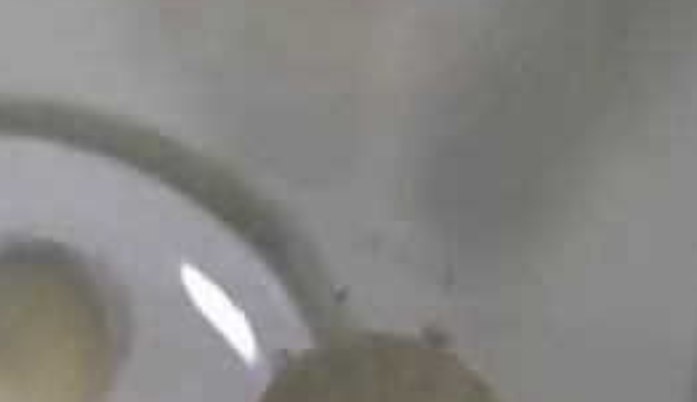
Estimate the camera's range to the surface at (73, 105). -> 395 mm.
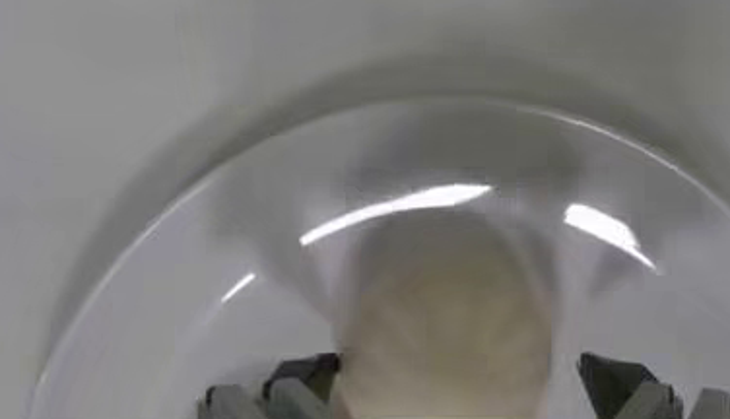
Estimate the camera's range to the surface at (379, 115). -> 224 mm.
